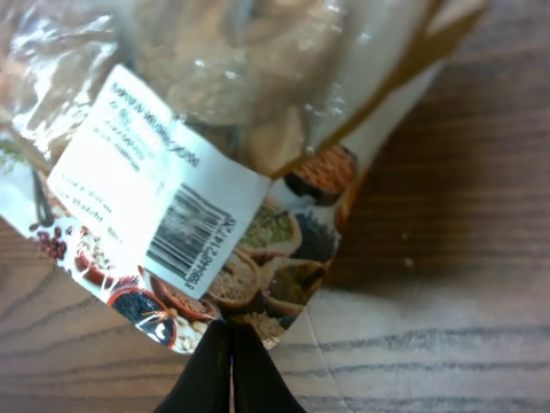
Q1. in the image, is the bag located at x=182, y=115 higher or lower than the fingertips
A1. higher

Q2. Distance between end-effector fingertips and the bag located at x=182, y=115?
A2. 5.7 centimetres

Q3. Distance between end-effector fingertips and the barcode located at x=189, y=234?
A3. 3.2 centimetres

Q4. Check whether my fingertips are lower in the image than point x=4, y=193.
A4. yes

